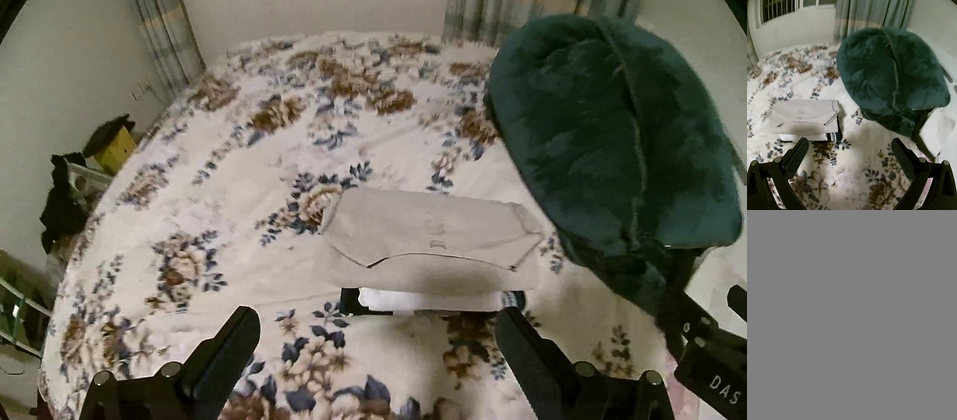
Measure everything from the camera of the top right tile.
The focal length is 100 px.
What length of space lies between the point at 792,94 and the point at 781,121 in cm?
28.5

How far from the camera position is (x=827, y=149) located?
46.3 centimetres

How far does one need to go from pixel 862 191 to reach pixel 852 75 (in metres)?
0.659

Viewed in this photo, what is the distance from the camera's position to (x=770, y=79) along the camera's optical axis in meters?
0.656

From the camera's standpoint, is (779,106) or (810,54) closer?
(779,106)

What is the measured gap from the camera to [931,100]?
35.6 centimetres

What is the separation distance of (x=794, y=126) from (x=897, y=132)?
0.585m

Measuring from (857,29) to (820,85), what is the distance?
3.501ft

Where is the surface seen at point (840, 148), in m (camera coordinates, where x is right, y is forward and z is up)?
(-0.059, 0.478, -0.227)

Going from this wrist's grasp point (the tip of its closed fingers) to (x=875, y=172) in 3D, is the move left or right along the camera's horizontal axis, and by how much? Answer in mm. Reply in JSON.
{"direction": "right", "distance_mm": 126}

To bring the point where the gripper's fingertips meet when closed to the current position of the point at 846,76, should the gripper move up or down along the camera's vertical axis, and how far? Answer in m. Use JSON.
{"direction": "up", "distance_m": 0.226}

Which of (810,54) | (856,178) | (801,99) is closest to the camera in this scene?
(856,178)

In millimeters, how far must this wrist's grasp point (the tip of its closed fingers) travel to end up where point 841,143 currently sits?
406

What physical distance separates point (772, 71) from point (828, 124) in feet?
2.821

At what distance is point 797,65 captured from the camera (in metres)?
0.797

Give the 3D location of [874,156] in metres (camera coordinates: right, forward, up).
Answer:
(0.122, 0.475, -0.277)

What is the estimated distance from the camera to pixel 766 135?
41.3 cm

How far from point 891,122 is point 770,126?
2.177 ft

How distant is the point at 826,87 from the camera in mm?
683

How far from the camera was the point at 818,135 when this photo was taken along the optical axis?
418 millimetres

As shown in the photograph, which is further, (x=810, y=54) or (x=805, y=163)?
(x=810, y=54)

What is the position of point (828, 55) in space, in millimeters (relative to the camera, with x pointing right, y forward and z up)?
(-240, 932, 525)

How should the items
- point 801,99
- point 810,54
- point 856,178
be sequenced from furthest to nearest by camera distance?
point 810,54, point 801,99, point 856,178

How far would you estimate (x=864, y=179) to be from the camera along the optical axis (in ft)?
1.301

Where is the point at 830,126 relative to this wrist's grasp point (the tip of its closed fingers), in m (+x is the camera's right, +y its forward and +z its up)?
(-0.094, 0.308, -0.057)

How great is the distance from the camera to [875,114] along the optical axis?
579 mm

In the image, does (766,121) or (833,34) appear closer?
(766,121)
